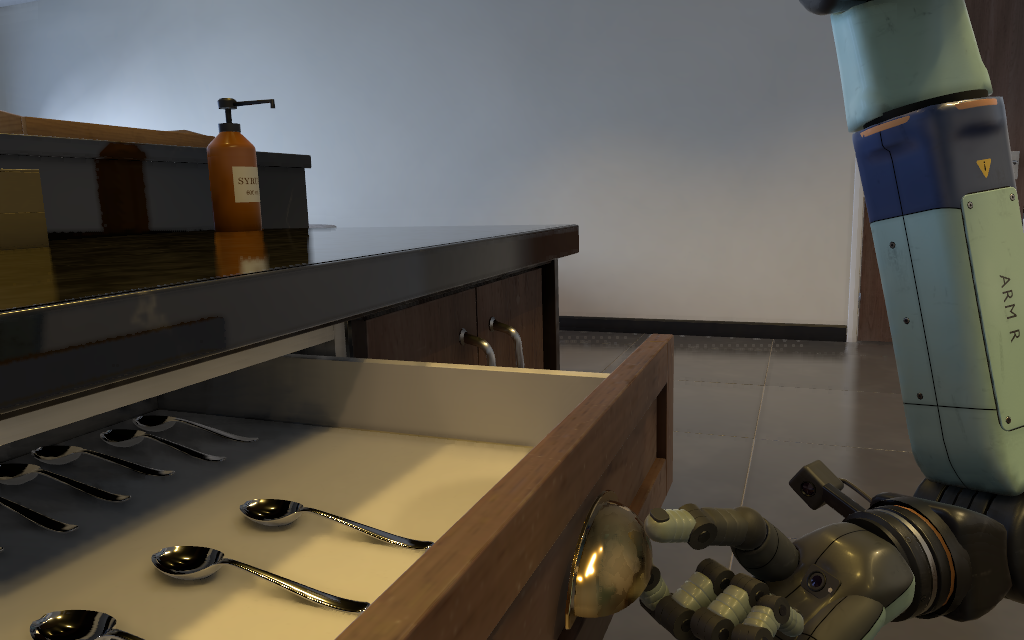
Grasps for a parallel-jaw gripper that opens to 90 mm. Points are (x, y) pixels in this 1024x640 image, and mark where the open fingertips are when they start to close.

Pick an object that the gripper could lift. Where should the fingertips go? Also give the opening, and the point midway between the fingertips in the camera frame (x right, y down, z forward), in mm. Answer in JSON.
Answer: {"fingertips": [[239, 599], [273, 570]], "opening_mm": 31, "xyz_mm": [-136, 141, 390]}

